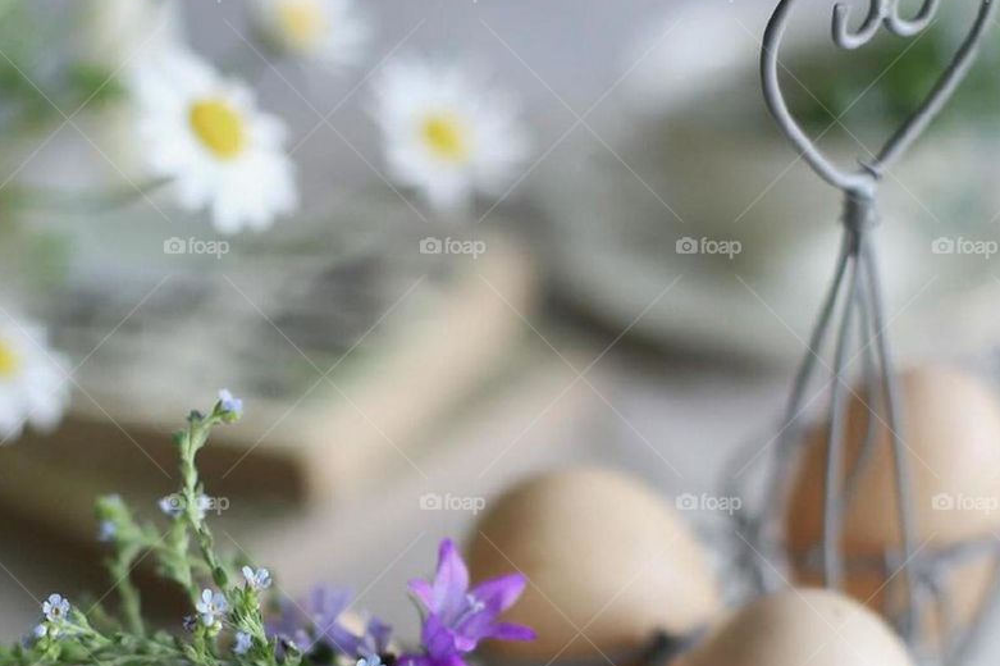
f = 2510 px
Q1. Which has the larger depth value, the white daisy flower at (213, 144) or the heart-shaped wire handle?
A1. white daisy flower

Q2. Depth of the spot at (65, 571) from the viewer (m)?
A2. 0.631

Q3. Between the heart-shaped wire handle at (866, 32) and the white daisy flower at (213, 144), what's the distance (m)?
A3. 0.181

